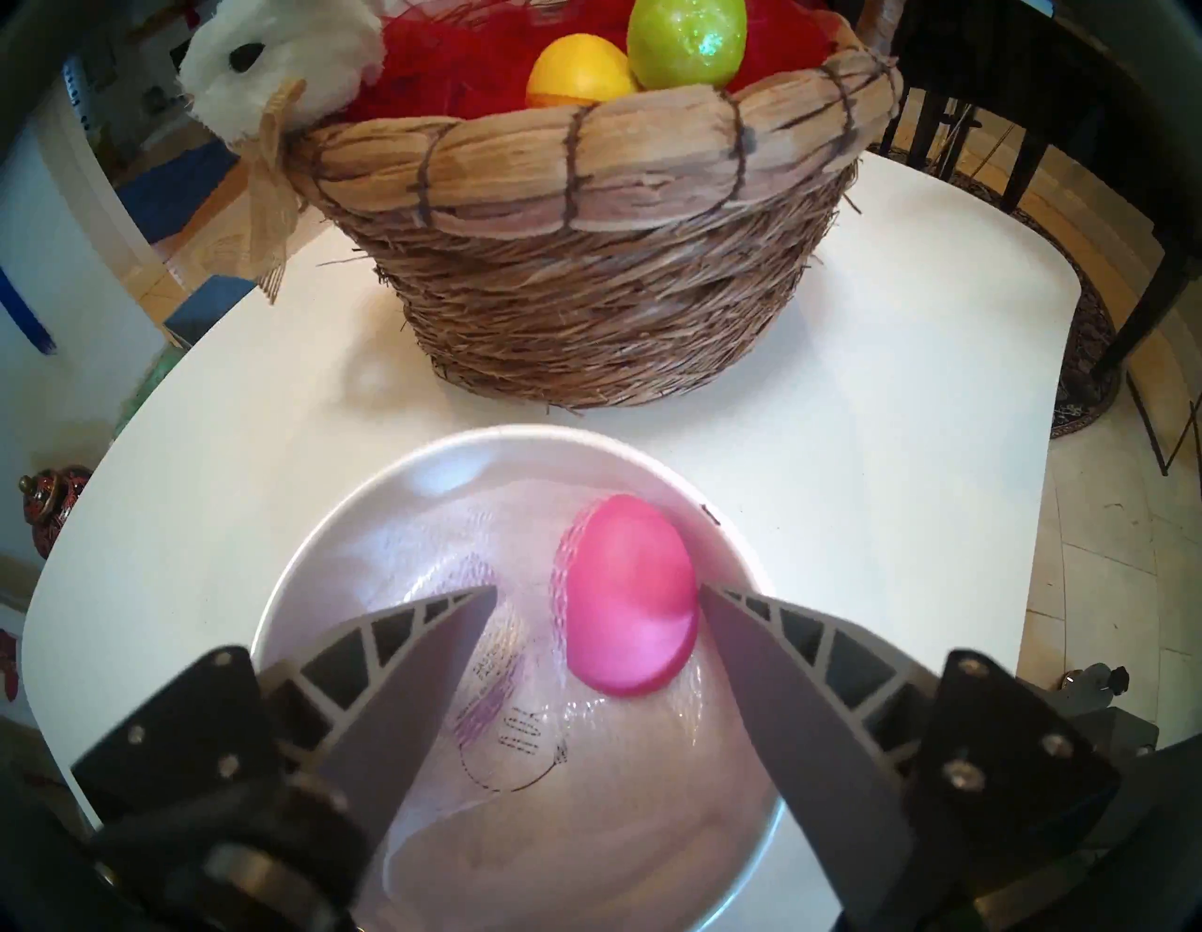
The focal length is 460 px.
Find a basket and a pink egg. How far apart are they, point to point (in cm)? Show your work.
Basket: pixel (578, 257), depth: about 12.1 cm
Pink egg: pixel (627, 580), depth: about 11.1 cm
Offset in the image plane: about 8.6 cm
Depth offset = 12.1 - 11.1 = 1.0 cm
Total distance = sqrt(offset in the image plane^2 + depth offset^2) = sqrt(8.6^2 + 1.0^2) = 8.7 cm
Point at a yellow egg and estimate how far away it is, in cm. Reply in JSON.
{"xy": [578, 69], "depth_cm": 12.0}
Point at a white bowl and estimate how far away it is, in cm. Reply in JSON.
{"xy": [327, 584], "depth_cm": 12.6}
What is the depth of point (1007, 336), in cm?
21.6
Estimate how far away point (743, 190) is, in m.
0.11
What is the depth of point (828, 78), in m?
0.10
